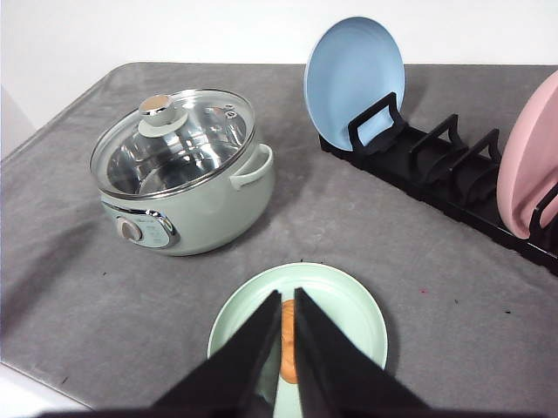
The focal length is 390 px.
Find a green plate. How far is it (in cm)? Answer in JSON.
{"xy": [340, 295], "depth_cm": 48.0}
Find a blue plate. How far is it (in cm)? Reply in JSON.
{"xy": [355, 67], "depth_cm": 63.2}
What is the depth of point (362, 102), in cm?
65.1
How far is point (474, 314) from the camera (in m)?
0.443
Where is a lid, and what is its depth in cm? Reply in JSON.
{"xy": [198, 135], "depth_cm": 62.8}
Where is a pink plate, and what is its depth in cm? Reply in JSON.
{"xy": [537, 135], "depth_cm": 40.0}
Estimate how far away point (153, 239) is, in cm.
51.4
